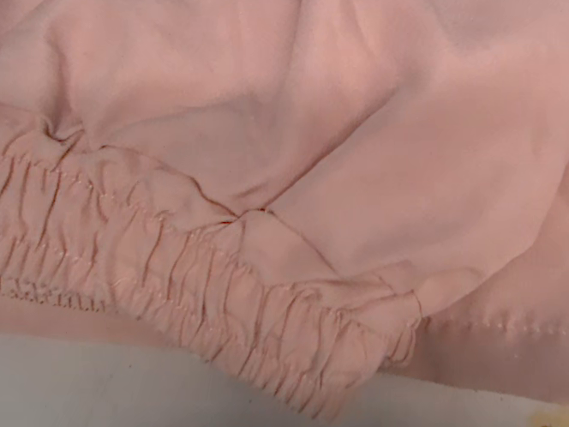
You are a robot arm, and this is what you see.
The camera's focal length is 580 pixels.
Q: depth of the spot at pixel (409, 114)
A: 146 millimetres
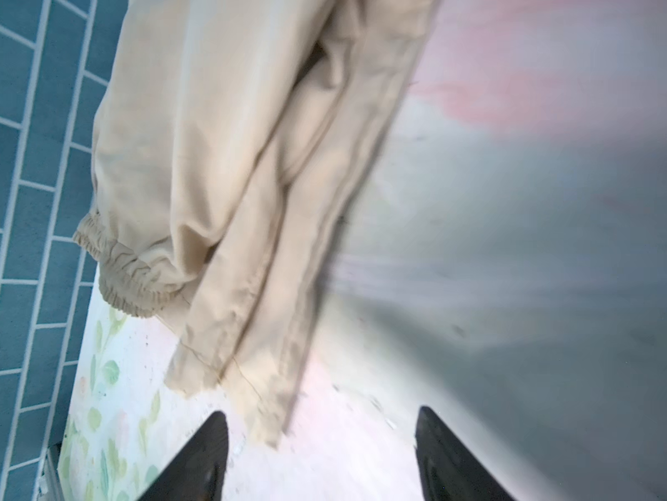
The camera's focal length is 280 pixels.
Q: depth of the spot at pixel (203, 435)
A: 80 millimetres
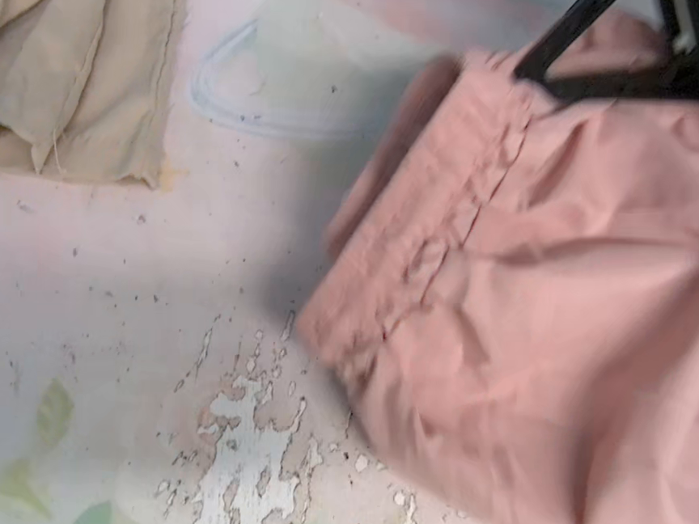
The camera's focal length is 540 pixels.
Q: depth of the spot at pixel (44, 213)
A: 280 millimetres
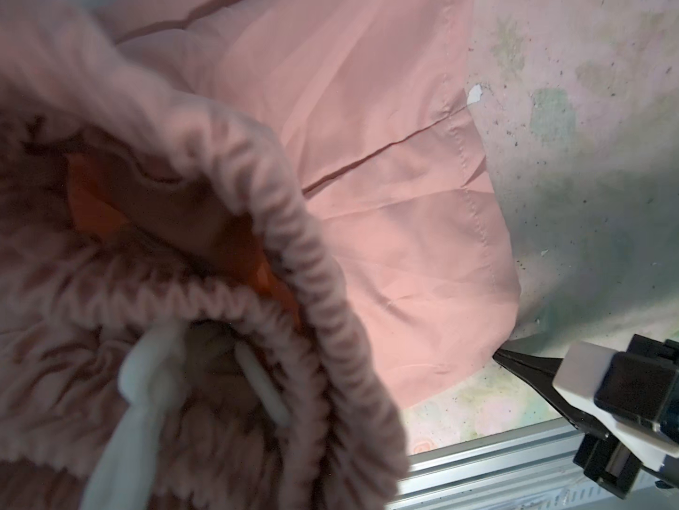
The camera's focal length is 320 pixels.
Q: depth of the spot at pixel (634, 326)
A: 352 millimetres
